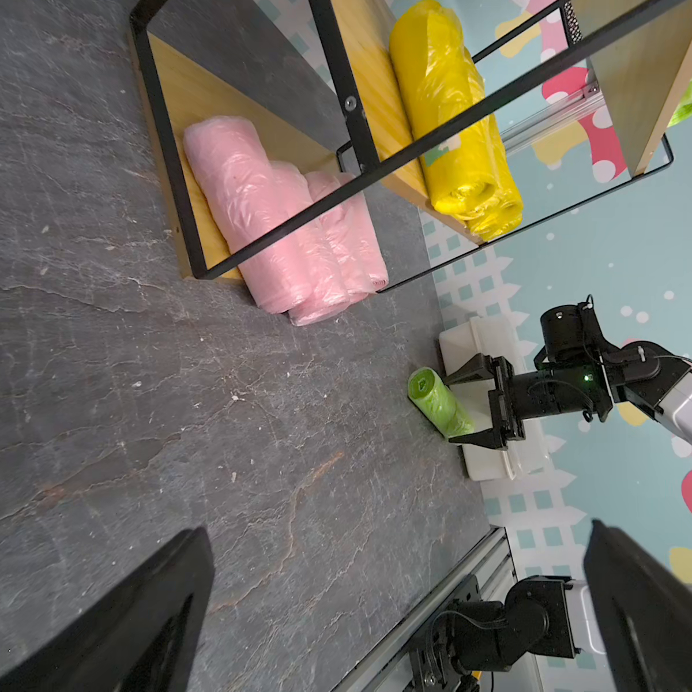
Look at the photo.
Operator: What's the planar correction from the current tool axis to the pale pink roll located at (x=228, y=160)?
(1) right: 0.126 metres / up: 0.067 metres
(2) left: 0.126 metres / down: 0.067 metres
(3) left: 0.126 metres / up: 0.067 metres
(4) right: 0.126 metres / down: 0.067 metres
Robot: (3) left: 0.126 metres / up: 0.067 metres
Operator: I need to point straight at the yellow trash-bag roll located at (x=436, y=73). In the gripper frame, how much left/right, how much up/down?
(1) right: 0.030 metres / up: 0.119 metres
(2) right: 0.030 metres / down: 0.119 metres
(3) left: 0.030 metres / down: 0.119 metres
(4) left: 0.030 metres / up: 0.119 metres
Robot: (1) right: 0.030 metres / up: 0.119 metres
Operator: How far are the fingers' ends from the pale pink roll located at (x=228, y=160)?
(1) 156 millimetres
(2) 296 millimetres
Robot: (2) 296 millimetres
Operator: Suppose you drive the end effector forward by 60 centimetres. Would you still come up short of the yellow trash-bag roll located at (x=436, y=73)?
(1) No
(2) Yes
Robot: (1) No
